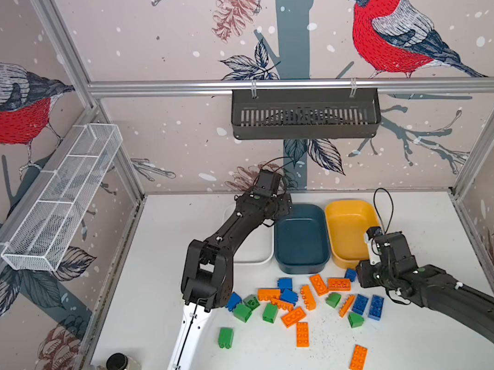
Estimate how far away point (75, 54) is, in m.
0.873
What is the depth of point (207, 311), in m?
0.671
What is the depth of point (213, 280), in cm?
66.7
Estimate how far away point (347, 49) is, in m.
0.899
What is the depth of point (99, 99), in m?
0.979
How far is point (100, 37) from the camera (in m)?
0.863
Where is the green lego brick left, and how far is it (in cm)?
(241, 312), 91.7 cm
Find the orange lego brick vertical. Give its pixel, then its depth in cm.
(307, 293), 95.6 cm
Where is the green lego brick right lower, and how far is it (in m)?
(355, 320), 0.897 m
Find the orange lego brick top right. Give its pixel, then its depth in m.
(334, 283), 0.977 m
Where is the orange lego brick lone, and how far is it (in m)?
(358, 359), 0.849 m
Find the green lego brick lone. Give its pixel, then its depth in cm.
(225, 335), 86.8 cm
